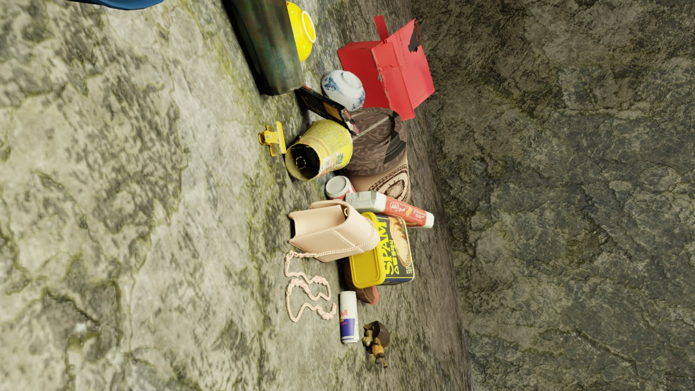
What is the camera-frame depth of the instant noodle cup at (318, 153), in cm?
87.0
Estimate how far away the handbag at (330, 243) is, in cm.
83.3
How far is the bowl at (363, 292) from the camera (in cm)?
101.1
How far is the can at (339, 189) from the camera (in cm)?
102.8
